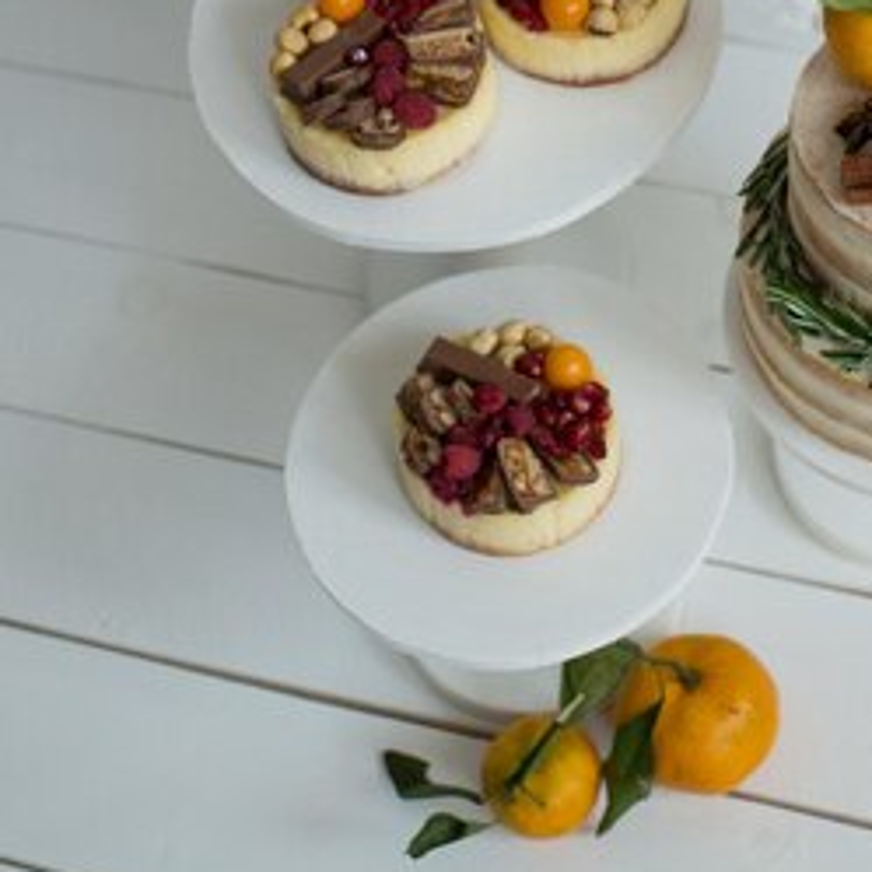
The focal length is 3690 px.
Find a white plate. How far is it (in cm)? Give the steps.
Position in the image: (527, 124)
Edge pixels: (204, 117), (716, 54)
Apparent size = √((716 − 204)² + (117 − 54)²) = 516 px
Physical size ≈ 21.8 cm
Distance from the camera = focal length × physical size / apparent size = 3690 × 21.8 / 516 = 155.9 cm
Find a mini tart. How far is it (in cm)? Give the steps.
Position in the image: (506, 443)
Edge pixels: (425, 351), (579, 530)
Apparent size = √((579 − 425)² + (530 − 351)²) = 236 px
Physical size ≈ 9.6 cm
Distance from the camera = focal length × physical size / apparent size = 3690 × 9.6 / 236 = 150.1 cm
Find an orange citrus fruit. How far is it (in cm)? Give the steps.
Position in the image: (705, 712)
Edge pixels: (674, 635), (737, 786)
Apparent size = √((737 − 674)² + (786 − 635)²) = 164 px
Physical size ≈ 6.8 cm
Distance from the camera = focal length × physical size / apparent size = 3690 × 6.8 / 164 = 153.0 cm
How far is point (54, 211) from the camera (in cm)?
179.5
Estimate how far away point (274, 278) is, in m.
1.764
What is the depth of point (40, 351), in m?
1.734
